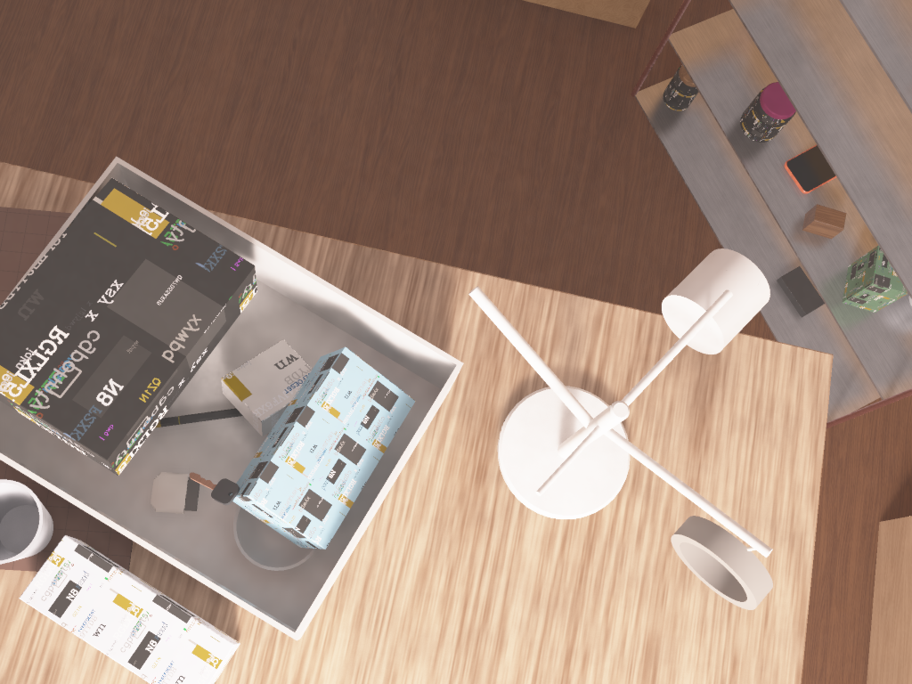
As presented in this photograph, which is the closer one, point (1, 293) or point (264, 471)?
point (264, 471)

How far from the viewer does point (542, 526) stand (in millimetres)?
1089

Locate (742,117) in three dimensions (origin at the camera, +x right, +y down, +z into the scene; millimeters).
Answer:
(562, -442, 2012)

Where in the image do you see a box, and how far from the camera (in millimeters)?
(127,617), 954 millimeters

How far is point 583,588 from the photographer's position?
1076 mm

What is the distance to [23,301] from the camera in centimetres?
93.3

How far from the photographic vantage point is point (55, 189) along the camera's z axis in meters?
1.123

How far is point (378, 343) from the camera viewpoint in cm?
108.3

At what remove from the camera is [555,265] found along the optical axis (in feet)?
7.078

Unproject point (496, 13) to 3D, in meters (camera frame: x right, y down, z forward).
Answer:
(0.091, -0.737, 2.302)

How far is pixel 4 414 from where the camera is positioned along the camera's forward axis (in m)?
1.049

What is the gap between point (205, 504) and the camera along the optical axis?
1049mm

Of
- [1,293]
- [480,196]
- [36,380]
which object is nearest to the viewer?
[36,380]

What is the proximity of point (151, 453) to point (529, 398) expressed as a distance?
40.0cm

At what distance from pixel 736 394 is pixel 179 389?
0.606 m

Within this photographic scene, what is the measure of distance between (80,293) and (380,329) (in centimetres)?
28.5

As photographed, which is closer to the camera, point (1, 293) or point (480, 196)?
point (1, 293)

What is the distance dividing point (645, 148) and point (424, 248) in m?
0.550
